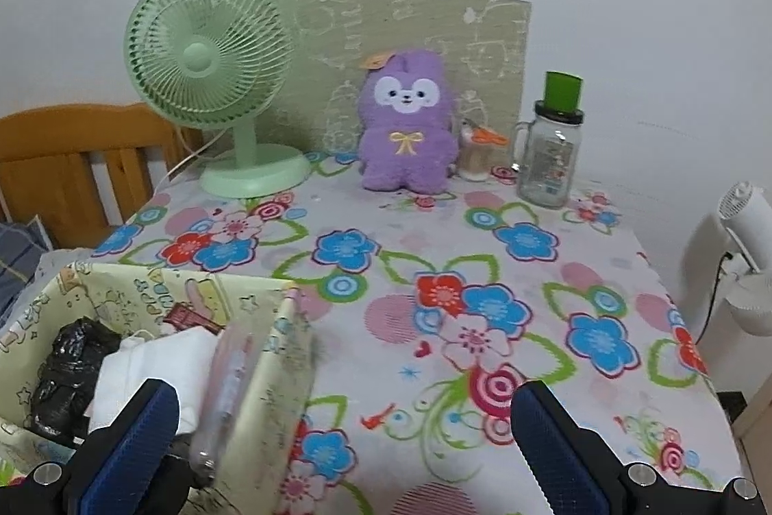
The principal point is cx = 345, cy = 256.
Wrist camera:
1. If the camera's axes are x right, y down, z forward, what are the coordinates of the green lid relative to the camera, in centimetres?
(28.6, -22.5, 46.1)
2. Give three numbers, x, y, z, in centimetres: the position of the green desk fan relative to the camera, with axes x right, y down, z forward.
(-15.5, -23.3, 43.2)
3. Where would the purple plush toy be in the camera's coordinate system (x right, y down, z forward)? Give x, y, z in centimetres.
(8.4, -19.0, 54.6)
